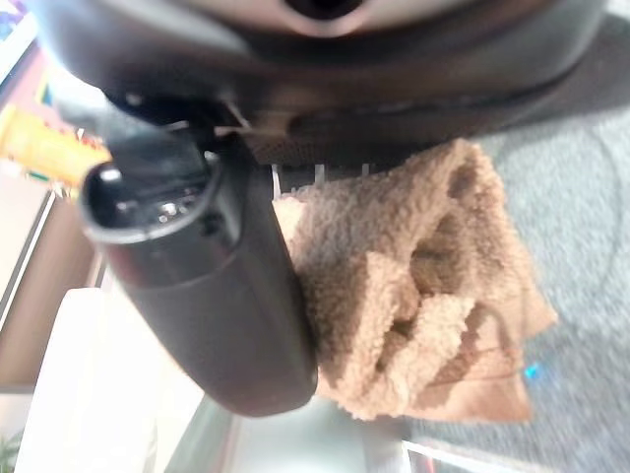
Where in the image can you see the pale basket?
(90, 394)

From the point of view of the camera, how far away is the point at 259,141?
0.07m

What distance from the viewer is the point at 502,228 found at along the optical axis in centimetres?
8.2

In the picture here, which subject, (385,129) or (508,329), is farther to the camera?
(508,329)

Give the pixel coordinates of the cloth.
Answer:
(413, 296)

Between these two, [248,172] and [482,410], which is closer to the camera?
[248,172]

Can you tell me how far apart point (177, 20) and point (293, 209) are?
0.05 meters

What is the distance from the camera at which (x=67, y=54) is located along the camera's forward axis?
45 mm

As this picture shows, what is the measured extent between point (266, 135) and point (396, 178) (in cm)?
3.2

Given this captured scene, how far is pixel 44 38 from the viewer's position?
0.04 metres

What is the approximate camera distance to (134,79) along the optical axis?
50mm

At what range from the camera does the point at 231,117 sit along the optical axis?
0.06m

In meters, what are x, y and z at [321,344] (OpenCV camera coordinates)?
(0.002, 0.025, 0.074)

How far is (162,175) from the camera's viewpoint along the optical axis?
0.187ft

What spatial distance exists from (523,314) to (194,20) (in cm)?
11.1

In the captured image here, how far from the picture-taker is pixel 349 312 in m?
0.07

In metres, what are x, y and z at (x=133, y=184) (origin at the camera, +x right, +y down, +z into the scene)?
(-0.034, -0.011, 0.057)

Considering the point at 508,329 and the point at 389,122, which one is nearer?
the point at 389,122

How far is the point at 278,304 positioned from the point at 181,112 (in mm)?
43
